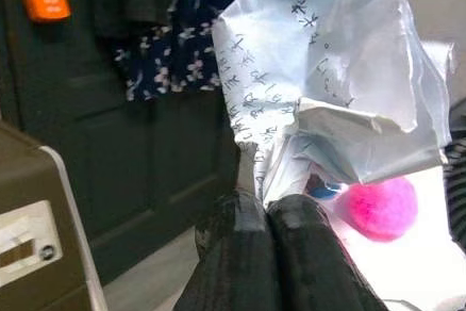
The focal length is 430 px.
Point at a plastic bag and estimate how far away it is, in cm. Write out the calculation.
Pixel: (333, 84)
Edge pixels: (224, 94), (420, 42)
Apparent size = sqrt((420 - 224)^2 + (94 - 42)^2) = 203 px
Real size ≈ 5.8 cm
Depth = focal length * real size / apparent size = 430 * 5.8 / 203 = 12.3 cm
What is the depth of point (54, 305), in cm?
34.3
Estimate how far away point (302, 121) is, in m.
0.12
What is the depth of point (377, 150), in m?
0.11
